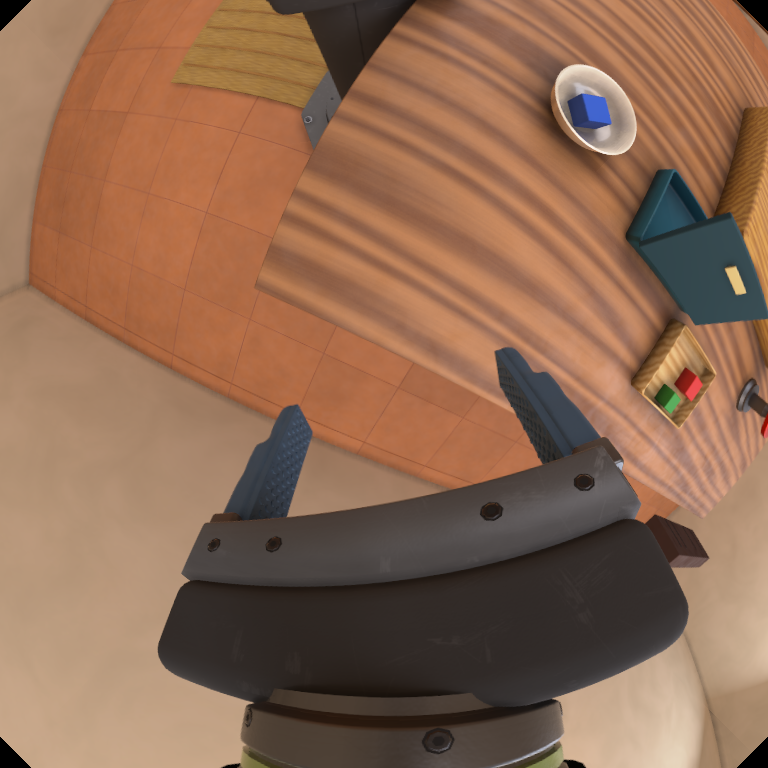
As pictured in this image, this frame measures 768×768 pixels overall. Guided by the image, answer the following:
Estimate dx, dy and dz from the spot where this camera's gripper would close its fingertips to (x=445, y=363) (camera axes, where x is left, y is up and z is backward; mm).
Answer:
(-68, 30, -222)

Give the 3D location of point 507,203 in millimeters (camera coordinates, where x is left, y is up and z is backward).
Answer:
(-133, 194, -281)

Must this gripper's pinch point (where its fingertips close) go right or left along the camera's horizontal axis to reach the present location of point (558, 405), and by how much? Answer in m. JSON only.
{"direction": "right", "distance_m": 0.051}

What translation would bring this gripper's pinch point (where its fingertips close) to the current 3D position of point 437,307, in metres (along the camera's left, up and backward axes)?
(-0.053, 0.091, -0.188)

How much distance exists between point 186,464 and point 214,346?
500mm

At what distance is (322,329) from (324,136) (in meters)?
0.897

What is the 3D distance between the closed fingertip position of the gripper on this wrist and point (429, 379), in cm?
108.5

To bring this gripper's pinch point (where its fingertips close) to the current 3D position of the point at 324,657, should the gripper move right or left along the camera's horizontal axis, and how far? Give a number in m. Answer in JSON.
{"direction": "left", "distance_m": 0.017}

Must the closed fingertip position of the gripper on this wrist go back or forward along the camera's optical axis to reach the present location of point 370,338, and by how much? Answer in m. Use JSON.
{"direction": "forward", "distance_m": 0.208}

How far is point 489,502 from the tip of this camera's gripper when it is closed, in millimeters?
98

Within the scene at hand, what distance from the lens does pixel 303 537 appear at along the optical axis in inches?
2.58

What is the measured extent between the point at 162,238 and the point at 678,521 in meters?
4.059

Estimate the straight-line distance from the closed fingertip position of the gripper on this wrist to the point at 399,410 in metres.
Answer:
1.150

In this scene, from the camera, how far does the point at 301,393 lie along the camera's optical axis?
4.152 ft

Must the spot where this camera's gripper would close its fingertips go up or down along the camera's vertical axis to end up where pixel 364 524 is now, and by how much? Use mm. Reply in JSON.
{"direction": "down", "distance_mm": 26}

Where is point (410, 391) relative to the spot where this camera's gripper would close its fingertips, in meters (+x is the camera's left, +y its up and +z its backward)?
(-0.099, -0.025, -1.099)

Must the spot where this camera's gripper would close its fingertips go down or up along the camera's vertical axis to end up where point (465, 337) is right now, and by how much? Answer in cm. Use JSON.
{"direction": "up", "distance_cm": 6.0}

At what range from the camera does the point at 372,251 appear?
313 millimetres

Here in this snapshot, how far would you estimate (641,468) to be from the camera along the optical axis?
1.573 feet

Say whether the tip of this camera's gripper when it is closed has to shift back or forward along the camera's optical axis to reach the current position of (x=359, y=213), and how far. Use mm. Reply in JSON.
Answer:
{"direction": "forward", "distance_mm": 139}
